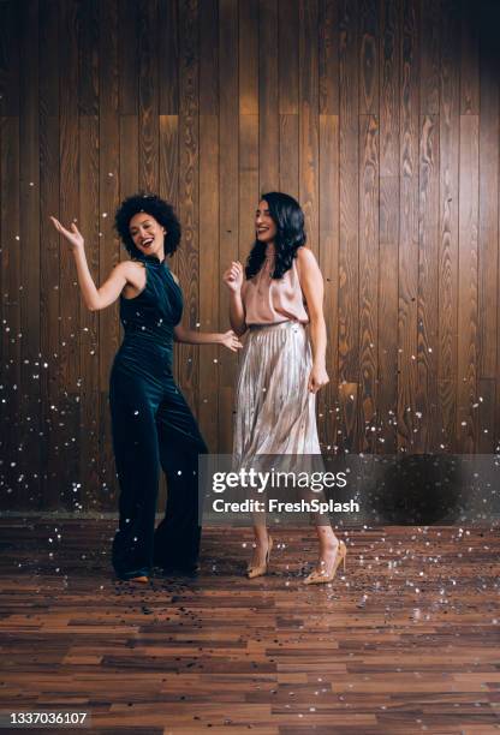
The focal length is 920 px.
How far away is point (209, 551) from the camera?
3781mm

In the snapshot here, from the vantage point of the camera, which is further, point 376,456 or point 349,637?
point 376,456

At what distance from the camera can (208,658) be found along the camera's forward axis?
2.56 metres

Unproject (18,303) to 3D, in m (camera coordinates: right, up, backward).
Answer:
(-1.10, 0.30, -4.36)

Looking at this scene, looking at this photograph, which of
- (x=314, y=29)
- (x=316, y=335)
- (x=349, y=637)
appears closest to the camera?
(x=349, y=637)

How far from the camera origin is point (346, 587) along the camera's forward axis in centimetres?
325

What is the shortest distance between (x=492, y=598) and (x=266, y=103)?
8.03 ft

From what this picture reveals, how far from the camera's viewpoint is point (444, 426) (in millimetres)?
4367

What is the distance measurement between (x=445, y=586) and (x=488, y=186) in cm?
198

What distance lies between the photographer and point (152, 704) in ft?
7.39

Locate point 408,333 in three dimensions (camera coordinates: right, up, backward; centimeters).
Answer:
(74, 16, -434)

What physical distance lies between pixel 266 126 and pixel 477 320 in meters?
1.35

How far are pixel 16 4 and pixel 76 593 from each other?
109 inches

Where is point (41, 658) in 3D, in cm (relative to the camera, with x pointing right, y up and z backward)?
(-58, -80, -254)

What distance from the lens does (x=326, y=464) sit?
173 inches

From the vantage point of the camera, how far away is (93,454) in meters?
4.40

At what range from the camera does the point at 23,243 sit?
14.3 ft

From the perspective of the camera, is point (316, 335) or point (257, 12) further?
point (257, 12)

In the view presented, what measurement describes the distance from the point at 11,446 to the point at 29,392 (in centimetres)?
27

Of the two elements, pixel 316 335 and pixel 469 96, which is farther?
pixel 469 96

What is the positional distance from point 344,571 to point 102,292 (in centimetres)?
137

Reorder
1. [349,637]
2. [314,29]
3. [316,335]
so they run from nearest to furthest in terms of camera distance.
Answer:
[349,637], [316,335], [314,29]

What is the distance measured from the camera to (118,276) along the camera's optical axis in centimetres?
330
